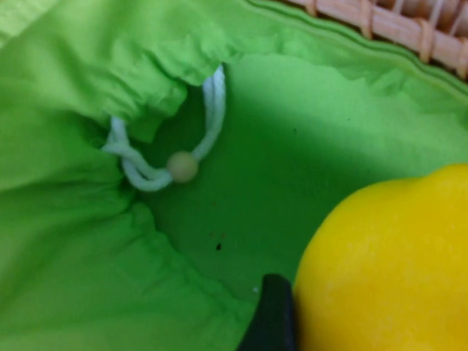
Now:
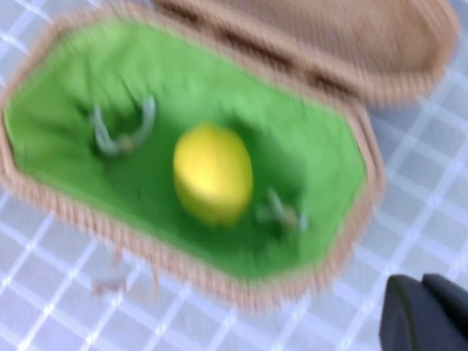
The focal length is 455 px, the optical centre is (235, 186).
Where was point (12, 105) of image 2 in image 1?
out of view
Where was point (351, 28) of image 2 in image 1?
out of view
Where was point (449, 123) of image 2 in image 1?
out of view
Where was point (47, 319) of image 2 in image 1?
out of view
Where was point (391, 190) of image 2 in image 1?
out of view
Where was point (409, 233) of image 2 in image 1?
out of view
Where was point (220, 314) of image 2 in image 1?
out of view
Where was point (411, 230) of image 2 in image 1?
out of view
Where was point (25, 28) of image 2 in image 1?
out of view
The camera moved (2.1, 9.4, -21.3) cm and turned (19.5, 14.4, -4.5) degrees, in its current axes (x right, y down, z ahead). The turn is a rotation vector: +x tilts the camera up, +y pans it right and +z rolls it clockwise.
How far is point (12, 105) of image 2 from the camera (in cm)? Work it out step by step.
In image 1: out of view, so can't triangulate
Depth ≈ 31.3 cm
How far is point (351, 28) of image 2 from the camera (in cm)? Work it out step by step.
In image 1: out of view, so can't triangulate
Depth ≈ 44.3 cm
